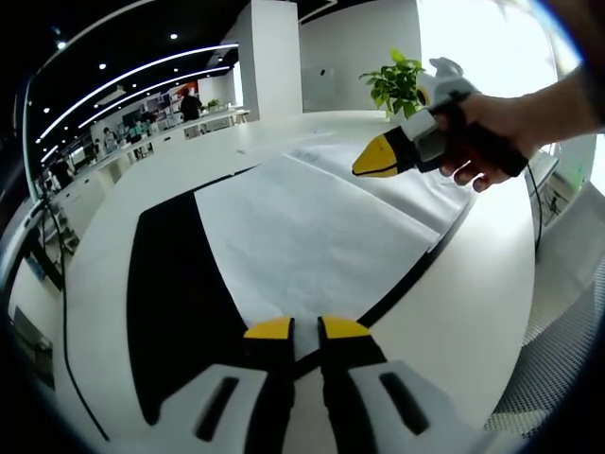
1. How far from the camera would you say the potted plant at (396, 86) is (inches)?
24.0 inches.
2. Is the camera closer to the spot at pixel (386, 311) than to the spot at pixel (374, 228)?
Yep.
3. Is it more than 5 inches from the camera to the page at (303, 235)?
Yep.
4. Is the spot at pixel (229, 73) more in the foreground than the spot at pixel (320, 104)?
Nope.
